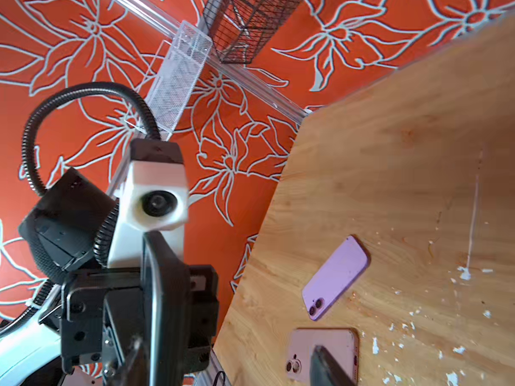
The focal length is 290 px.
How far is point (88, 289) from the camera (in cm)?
16.3
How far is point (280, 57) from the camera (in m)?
0.758
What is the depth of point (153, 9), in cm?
79.0
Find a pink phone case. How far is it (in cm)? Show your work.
Position in the image: (346, 264)
Endpoints: (306, 309), (361, 246)
Span in the image = sqrt((361 - 306)^2 + (309 - 246)^2) = 84 px
Physical span: about 14.6 cm
Distance from the camera = focal length * physical span / span in the image = 290 * 14.6 / 84 = 50.4 cm
